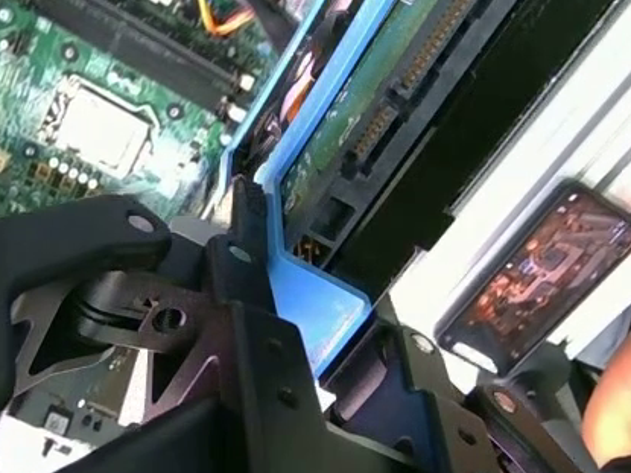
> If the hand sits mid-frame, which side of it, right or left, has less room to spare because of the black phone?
right
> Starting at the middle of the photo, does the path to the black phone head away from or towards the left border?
away from
